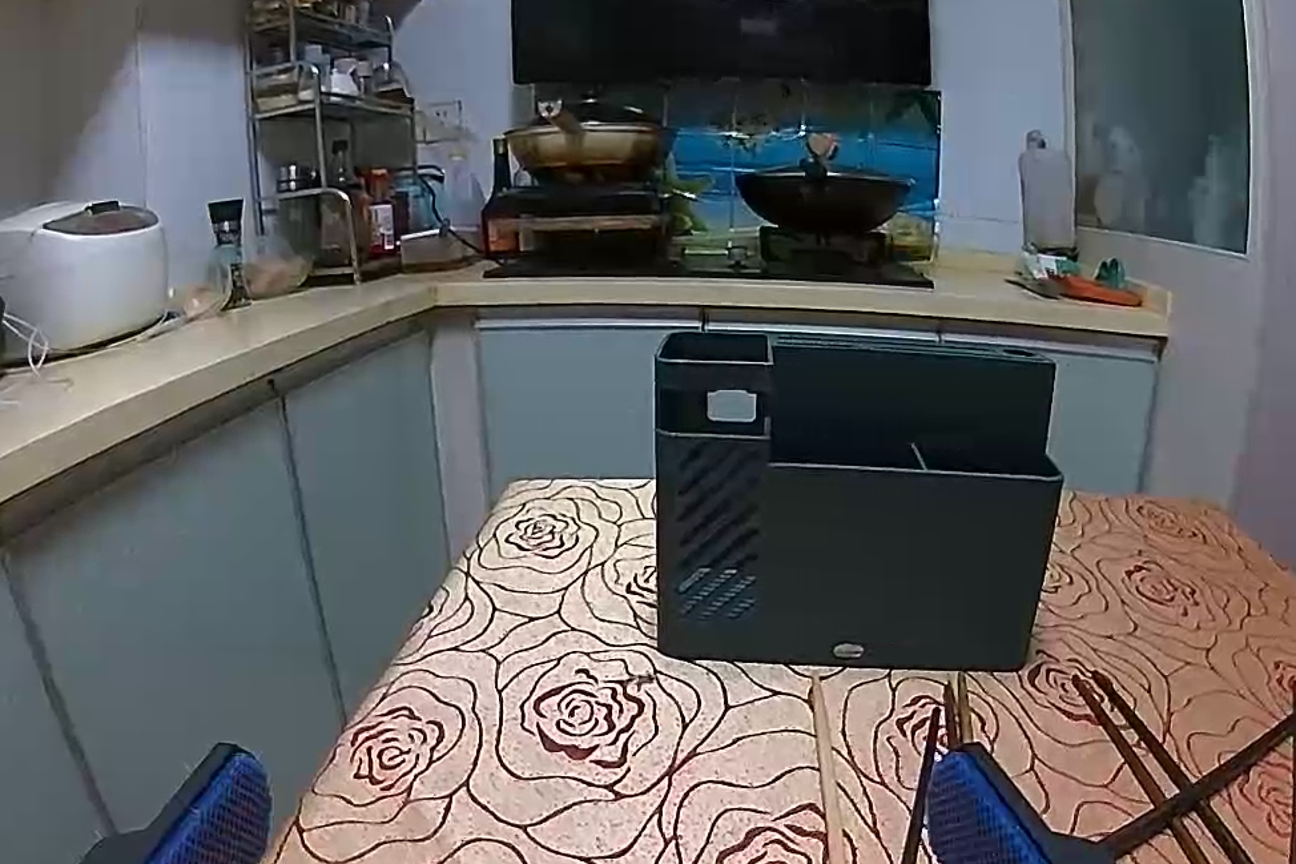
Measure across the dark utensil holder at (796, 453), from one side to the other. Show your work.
Physical size ≈ 16.8 cm
Opposite edges: (849, 663), (862, 343)
Size in pixels = √((862 − 849)² + (663 − 343)²) = 320 px
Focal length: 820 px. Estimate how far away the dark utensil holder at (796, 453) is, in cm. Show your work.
Distance from the camera = focal length × physical size / size in pixels = 820 × 16.8 / 320 = 43.0 cm
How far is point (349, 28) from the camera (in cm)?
138.1
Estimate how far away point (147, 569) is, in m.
0.685
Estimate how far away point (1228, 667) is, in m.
0.379
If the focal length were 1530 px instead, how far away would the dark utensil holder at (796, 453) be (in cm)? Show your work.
Distance from the camera = focal length × physical size / size in pixels = 1530 × 16.8 / 320 = 80.3 cm
